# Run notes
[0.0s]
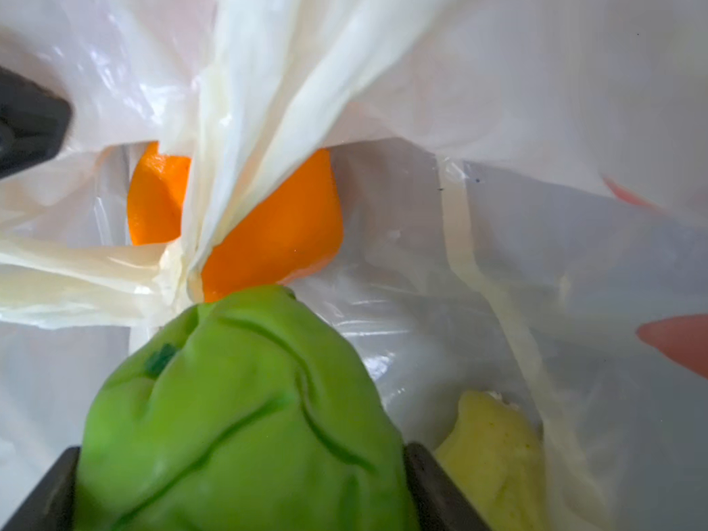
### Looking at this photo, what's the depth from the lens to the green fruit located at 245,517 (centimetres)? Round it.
That's 7 cm.

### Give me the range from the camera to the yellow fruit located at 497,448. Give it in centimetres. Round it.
Roughly 16 cm from the viewpoint.

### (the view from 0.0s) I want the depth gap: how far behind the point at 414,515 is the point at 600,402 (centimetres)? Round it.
My estimate is 10 cm.

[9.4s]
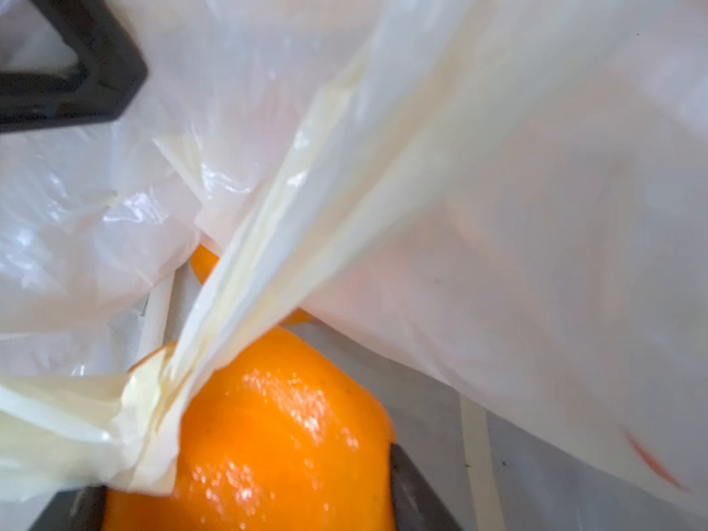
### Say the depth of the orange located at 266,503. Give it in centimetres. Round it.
Estimated at 8 cm.

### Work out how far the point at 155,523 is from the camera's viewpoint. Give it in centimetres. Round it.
Around 7 cm.

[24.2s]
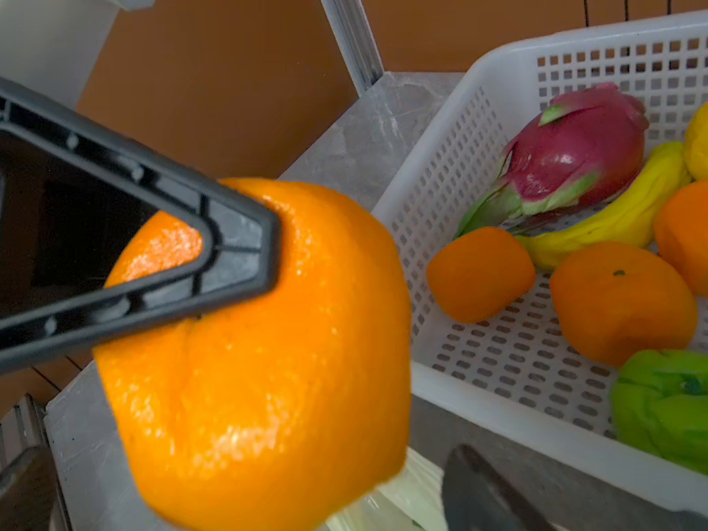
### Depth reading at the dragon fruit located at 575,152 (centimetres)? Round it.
Approximately 39 cm.

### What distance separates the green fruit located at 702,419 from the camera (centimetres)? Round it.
Close to 27 cm.

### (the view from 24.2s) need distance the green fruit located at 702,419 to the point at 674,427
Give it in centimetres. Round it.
Close to 1 cm.

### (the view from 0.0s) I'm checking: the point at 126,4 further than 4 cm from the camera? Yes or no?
yes

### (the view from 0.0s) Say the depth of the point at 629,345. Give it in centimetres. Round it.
That's 18 cm.

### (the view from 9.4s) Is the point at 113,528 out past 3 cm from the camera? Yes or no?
yes

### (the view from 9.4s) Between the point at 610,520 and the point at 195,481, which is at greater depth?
The point at 610,520, by depth.

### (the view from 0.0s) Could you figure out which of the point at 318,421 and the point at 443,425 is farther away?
The farther one is the point at 443,425.

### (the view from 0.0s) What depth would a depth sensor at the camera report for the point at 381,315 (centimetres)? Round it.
The depth is 19 cm.

